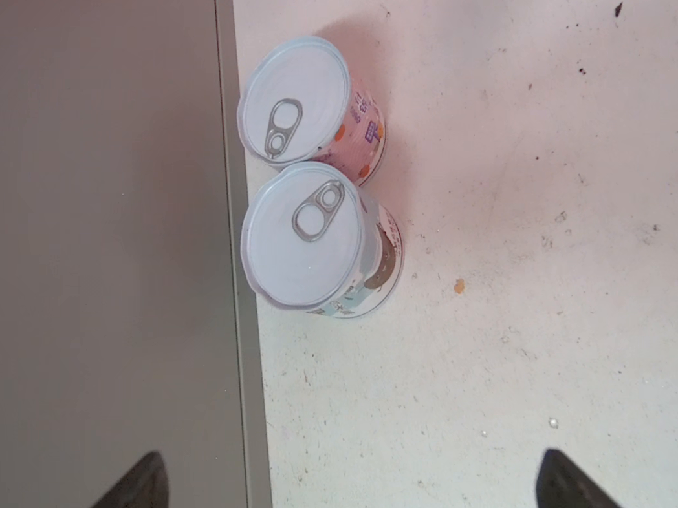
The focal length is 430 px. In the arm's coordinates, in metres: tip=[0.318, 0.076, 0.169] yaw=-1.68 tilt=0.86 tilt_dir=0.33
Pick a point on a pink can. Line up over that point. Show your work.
Pink can: pixel (307, 117)
Going straight down, the gripper lands at: (472, 410)
Error right in the image ≈ -0.066 m
Error up in the image ≈ 0.148 m
Image right, in the arm's axes = (cos(yaw), sin(yaw)) = (cos(-1.68), sin(-1.68)) = (-0.109, -0.994)
Image up, in the arm's axes = (-sin(yaw), cos(yaw)) = (0.994, -0.109)
Move = error right · image right + error up · image up = -0.066 · (-0.109, -0.994) + 0.148 · (0.994, -0.109) = (0.154, 0.049) m
New position = tip + move = (0.318, 0.076) + (0.154, 0.049) = (0.472, 0.125) m
Length of the move = √(0.154² + 0.049²) = 0.162 m
Lined up before moving (within 0.02 m)? 0.162 ≥ 0.02, so no
